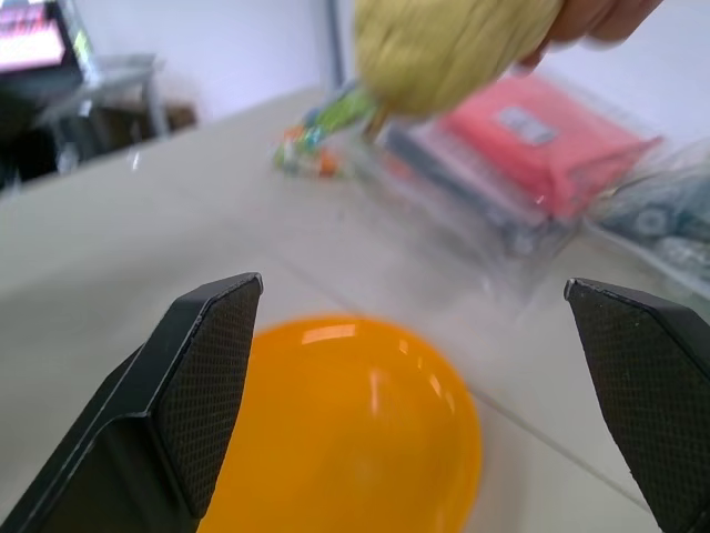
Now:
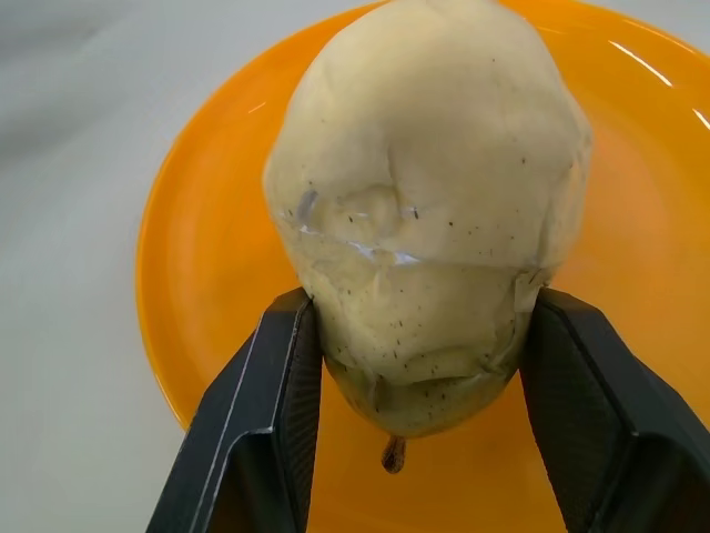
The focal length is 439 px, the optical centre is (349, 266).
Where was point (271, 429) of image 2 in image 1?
on the gripper
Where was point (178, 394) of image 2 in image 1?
out of view
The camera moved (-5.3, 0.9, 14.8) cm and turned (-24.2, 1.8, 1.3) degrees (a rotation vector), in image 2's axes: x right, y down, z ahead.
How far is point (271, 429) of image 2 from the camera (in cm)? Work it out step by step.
Same point in image 1: it moves with the camera, so can't triangulate
Estimated depth ≈ 5.8 cm
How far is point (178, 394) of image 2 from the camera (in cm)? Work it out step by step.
Same point in image 1: out of view, so can't triangulate
Estimated depth ≈ 11.6 cm
